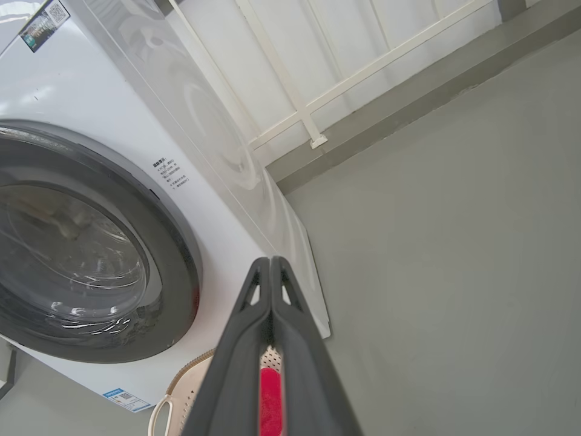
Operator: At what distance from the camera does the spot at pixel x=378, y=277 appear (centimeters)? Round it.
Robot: Looks like 72 cm.
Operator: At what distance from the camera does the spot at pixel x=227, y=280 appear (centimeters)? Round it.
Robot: Looks like 52 cm.
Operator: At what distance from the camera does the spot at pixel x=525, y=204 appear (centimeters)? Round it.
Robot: Looks like 67 cm.
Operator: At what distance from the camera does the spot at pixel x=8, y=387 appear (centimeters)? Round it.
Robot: Looks like 125 cm.
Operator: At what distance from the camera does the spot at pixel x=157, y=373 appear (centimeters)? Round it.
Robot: Looks like 64 cm.
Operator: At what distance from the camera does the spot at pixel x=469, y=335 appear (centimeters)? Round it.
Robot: Looks like 51 cm.
